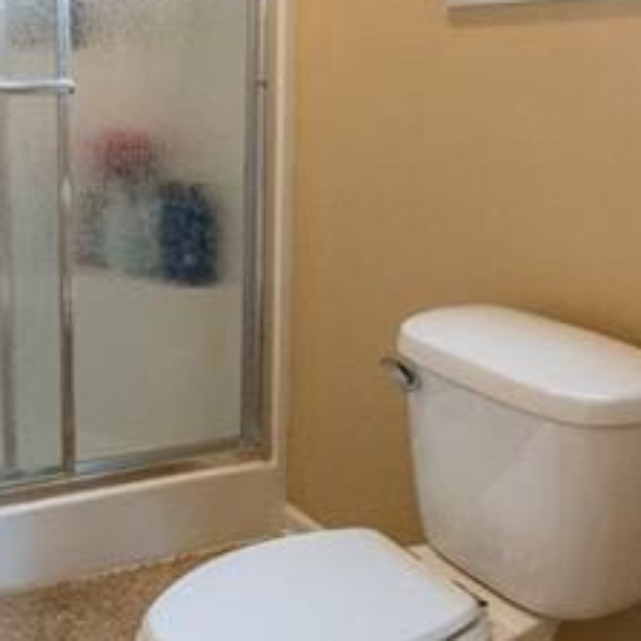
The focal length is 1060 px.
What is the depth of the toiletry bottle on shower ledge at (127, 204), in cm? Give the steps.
Edge pixels: (127, 130), (127, 275)
True size ~ 33.1 cm
Size in the image = 275 - 130 = 145 px
Distance from the camera = focal length * true size / size in the image = 1060 * 33.1 / 145 = 242.0 cm
